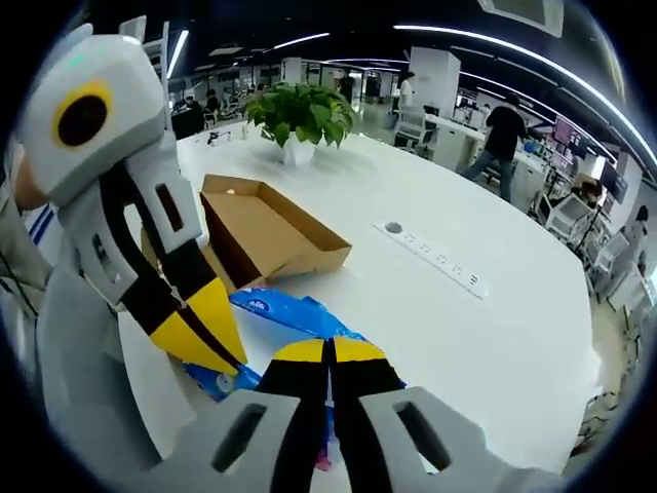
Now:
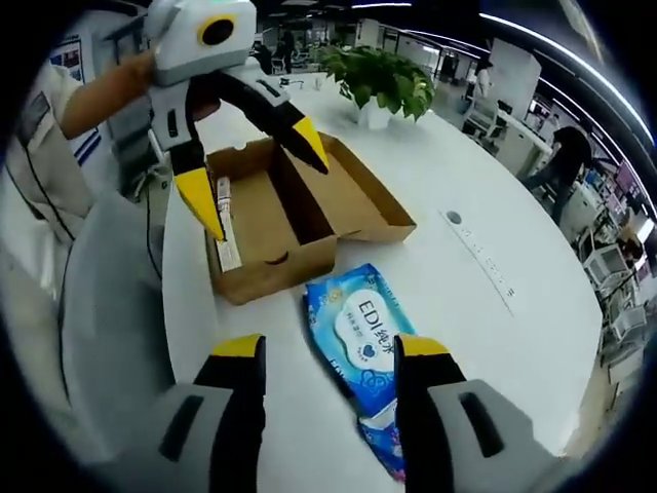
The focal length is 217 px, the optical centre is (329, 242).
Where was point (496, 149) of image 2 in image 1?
[431, 152]
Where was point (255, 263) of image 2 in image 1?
hidden
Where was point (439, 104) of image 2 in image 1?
[368, 125]
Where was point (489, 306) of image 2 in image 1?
[453, 301]
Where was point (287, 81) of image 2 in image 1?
[217, 135]
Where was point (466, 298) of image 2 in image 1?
[425, 301]
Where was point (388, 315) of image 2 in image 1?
hidden
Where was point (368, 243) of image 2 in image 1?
[306, 276]
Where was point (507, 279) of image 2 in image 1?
[465, 268]
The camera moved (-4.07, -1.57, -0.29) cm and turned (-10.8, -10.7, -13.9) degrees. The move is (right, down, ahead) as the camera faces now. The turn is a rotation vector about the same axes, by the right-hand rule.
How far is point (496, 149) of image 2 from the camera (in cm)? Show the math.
In image 1: (431, 152)
Lens distortion: too large to triangulate
Depth by eye ≈ 219.3 cm
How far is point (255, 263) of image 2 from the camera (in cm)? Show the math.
In image 1: hidden, so can't triangulate
Depth by eye ≈ 23.0 cm
